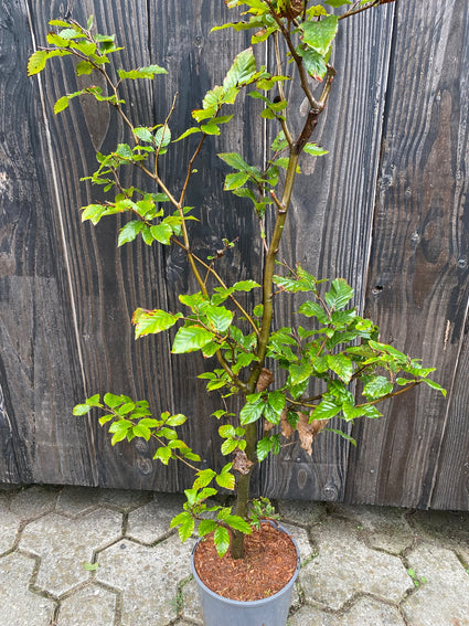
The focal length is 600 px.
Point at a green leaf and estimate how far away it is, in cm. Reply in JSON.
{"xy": [152, 321], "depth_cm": 83.6}
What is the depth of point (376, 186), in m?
1.20
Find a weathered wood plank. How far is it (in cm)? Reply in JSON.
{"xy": [336, 224], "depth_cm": 122.4}
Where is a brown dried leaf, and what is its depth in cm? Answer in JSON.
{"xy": [309, 431], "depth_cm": 96.8}
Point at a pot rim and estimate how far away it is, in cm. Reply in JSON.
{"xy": [249, 601], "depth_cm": 111.4}
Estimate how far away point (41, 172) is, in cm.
124.5
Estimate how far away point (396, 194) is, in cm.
120.3
